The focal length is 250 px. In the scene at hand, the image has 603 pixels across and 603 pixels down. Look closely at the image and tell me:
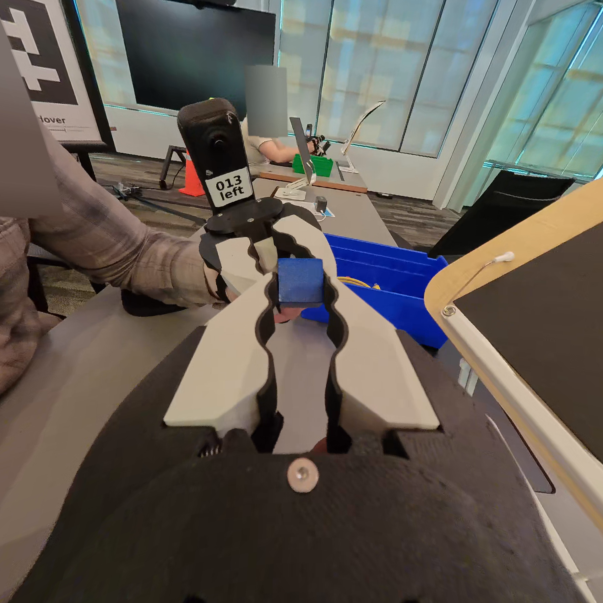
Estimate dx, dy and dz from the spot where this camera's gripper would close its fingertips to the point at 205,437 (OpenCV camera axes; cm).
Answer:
(-2.3, 4.7, -9.3)

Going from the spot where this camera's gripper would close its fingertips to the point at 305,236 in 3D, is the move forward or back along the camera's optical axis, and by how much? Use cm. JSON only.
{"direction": "forward", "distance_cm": 3.5}

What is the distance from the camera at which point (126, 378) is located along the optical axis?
0.34m

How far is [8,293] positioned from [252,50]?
12.058 feet

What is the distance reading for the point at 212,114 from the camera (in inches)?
7.22

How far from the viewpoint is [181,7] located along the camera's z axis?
260.2cm

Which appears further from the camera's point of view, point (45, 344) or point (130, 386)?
point (45, 344)

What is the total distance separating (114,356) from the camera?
36.0 cm

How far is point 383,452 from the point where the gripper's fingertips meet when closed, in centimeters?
10.5

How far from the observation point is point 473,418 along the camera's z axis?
64 millimetres

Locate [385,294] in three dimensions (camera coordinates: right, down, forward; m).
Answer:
(0.137, -0.011, 0.410)

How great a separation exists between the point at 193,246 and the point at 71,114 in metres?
0.50

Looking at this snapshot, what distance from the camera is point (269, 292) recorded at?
0.385 ft

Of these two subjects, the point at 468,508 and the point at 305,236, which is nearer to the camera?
the point at 468,508

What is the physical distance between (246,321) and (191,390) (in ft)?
0.11

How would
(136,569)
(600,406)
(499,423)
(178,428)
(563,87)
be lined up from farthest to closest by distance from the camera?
1. (563,87)
2. (499,423)
3. (600,406)
4. (178,428)
5. (136,569)

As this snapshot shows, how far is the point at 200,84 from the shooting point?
2939 millimetres

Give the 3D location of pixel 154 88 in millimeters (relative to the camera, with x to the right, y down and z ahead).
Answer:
(-1720, -2505, 2970)

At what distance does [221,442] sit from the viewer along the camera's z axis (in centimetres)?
6.5

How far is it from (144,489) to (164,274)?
394 millimetres

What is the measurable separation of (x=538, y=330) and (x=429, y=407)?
0.20 meters

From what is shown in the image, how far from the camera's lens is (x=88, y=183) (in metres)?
0.34

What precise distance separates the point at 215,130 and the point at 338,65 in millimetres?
5129

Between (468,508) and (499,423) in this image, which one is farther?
(499,423)

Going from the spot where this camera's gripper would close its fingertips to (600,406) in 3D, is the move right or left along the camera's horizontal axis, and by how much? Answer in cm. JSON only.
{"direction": "right", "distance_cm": 18.5}

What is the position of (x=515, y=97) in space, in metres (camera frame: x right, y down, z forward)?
(3.087, -2.946, 3.654)

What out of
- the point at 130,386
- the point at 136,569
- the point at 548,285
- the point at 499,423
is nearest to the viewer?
the point at 136,569
